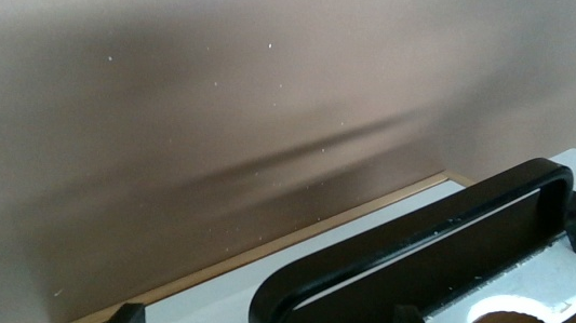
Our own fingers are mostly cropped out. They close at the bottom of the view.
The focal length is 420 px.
The forward distance from the fingertips along the gripper's pointing direction to the handle seen at column 318, row 272 is one centimetre.
For the TCP to aim directly at the handle seen at column 318, row 272, the required in-plane correction is two centimetres to the right and one centimetre up.
